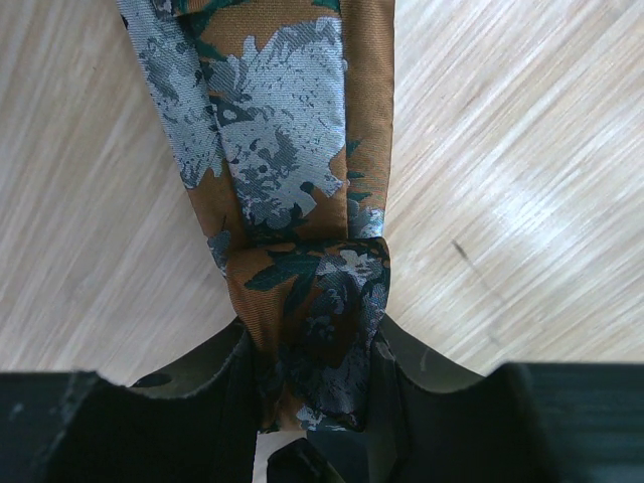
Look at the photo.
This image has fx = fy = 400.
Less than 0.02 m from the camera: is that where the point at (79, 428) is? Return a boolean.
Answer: false
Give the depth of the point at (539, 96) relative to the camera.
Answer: 0.121 m
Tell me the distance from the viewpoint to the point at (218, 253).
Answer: 0.113 m
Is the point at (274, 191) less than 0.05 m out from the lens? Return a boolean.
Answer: false
